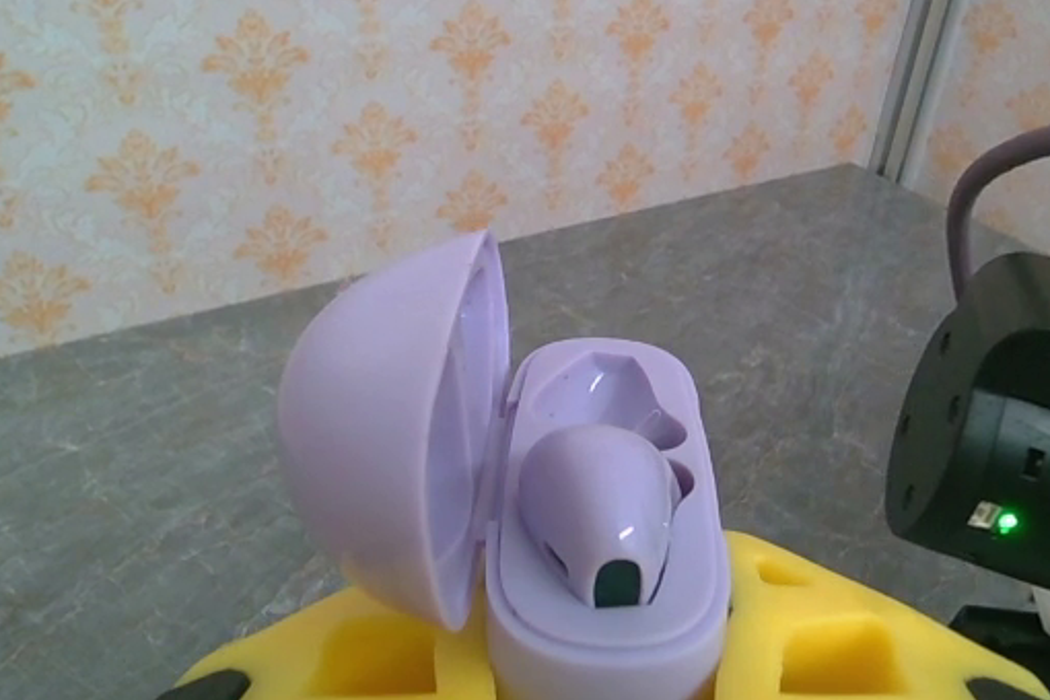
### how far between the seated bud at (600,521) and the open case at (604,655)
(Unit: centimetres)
~0.9 cm.

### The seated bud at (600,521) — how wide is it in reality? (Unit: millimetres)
~13 mm.

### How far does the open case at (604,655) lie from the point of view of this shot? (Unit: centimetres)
~5.8 cm.

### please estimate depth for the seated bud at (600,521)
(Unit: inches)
~2.4 in.

